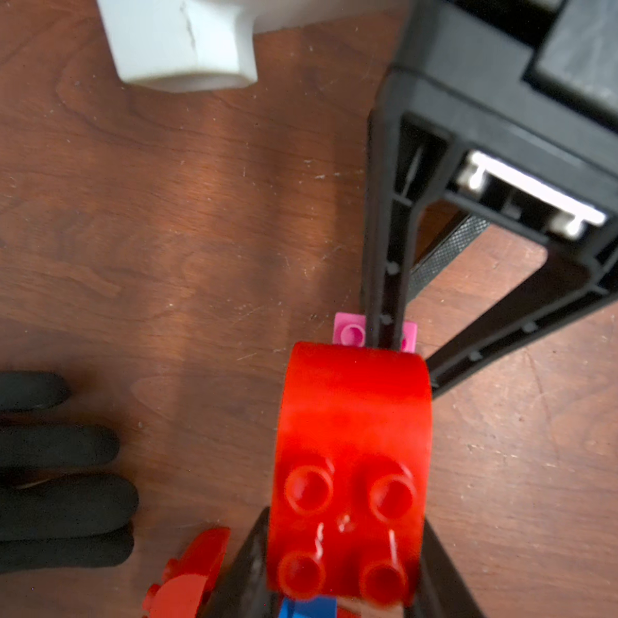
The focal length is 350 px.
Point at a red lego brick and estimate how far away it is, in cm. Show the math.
Location: (356, 417)
Opposite edges: (275, 468), (427, 483)
Apparent span = √((427 - 275)² + (483 - 468)²) = 153 px
Actual span ≈ 3.0 cm
Distance from the camera = focal length × actual span / apparent span = 350 × 3.0 / 153 = 6.9 cm
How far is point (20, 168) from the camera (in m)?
0.18
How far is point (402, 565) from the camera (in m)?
0.07
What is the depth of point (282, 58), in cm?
16.9
